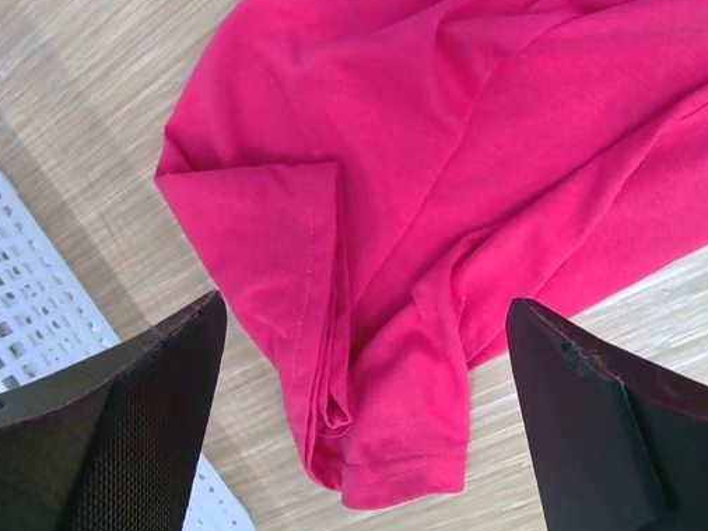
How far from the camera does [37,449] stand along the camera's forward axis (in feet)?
0.22

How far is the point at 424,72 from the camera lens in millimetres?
216

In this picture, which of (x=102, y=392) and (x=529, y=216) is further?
(x=529, y=216)

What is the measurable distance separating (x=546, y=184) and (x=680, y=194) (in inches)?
2.16

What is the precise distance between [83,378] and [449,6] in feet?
0.60

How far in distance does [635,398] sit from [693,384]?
1.4cm

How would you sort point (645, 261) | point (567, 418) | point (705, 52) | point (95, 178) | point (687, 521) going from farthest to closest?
1. point (95, 178)
2. point (645, 261)
3. point (705, 52)
4. point (567, 418)
5. point (687, 521)

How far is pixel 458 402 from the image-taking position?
276 millimetres

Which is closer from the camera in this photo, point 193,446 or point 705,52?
point 193,446

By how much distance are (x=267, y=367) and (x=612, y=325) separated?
0.18 m

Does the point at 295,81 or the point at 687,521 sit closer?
the point at 687,521

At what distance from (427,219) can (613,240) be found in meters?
0.08

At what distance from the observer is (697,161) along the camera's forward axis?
216 mm

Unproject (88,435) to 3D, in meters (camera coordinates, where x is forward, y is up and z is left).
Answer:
(0.080, -0.024, 0.037)

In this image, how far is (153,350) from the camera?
0.346 feet

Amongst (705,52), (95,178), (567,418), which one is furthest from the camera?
(95,178)

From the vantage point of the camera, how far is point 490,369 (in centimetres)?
28.0

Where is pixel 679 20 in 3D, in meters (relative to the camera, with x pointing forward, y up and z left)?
(0.193, 0.091, -0.121)

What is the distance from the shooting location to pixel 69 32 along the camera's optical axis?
0.27 meters

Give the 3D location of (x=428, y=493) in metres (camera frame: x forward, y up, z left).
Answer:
(0.315, -0.129, -0.043)

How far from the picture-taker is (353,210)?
10.26 inches

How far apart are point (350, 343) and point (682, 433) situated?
22.3 cm

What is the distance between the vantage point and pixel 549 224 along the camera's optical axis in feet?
0.78
